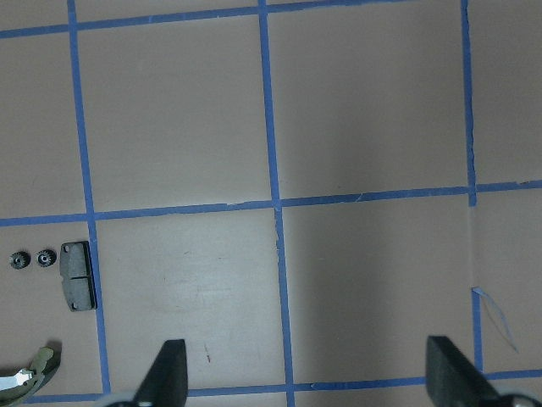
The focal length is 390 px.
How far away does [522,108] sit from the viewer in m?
0.48

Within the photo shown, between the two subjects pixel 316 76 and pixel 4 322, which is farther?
pixel 4 322

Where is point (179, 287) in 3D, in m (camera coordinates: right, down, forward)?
(-0.121, 0.106, 0.507)

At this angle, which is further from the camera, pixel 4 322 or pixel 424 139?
pixel 4 322

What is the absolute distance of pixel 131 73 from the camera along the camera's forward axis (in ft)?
1.62

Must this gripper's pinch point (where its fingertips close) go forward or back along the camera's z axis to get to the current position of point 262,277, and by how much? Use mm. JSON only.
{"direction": "forward", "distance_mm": 342}

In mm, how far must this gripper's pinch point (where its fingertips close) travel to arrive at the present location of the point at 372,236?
352

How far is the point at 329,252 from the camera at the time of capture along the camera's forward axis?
497 millimetres

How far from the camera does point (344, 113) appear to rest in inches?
19.15

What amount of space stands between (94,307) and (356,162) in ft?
1.26

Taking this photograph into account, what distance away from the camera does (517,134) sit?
1.574ft

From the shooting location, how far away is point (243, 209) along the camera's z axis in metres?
0.50

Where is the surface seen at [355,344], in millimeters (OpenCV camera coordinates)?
(105, 179, 503)

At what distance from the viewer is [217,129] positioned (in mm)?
493

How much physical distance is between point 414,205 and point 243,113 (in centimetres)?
24.2

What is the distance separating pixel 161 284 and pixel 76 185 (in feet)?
0.55

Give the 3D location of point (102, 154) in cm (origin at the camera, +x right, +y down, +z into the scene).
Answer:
(-21.7, -6.4, 50.0)

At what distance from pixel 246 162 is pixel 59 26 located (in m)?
0.29

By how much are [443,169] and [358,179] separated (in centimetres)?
10.4

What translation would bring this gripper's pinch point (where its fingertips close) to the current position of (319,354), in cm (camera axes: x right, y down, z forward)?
(4.7, 13.5, 34.5)

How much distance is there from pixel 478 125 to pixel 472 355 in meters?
0.29

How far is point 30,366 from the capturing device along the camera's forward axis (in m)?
0.50

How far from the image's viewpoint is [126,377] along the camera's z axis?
51.7cm

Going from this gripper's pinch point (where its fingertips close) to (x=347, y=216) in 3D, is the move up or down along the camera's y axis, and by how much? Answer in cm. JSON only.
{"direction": "up", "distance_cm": 4.3}
